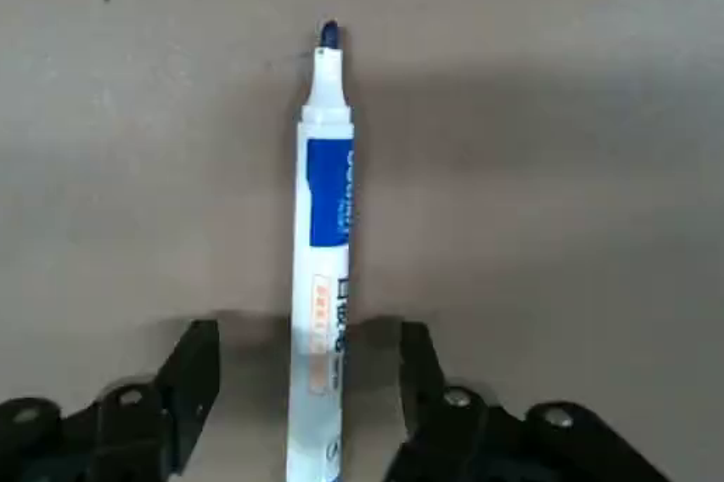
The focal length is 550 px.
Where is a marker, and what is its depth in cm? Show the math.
Position in the image: (324, 210)
Edges: (294, 259), (348, 261)
Size in pixels = √((348 - 294)² + (261 - 259)²) = 54 px
Actual size ≈ 1.4 cm
Depth = focal length · actual size / size in pixels = 550 · 1.4 / 54 = 14.3 cm
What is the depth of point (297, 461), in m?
0.15
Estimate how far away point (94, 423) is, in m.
0.11
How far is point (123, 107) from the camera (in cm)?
15.0
